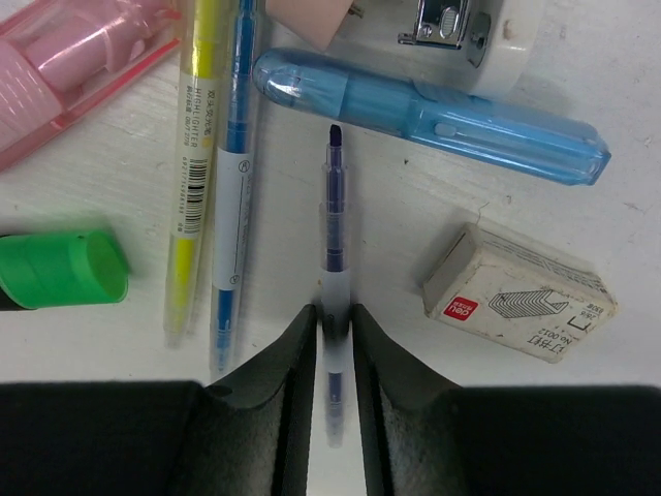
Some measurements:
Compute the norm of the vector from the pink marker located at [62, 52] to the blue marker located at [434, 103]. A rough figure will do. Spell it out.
nine centimetres
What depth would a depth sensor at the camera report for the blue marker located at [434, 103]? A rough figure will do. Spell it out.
nine centimetres
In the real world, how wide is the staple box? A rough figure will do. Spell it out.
four centimetres
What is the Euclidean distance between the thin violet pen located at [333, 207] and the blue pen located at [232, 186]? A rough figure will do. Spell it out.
three centimetres
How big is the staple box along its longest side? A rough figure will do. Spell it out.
five centimetres
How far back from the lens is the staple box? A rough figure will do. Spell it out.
twelve centimetres
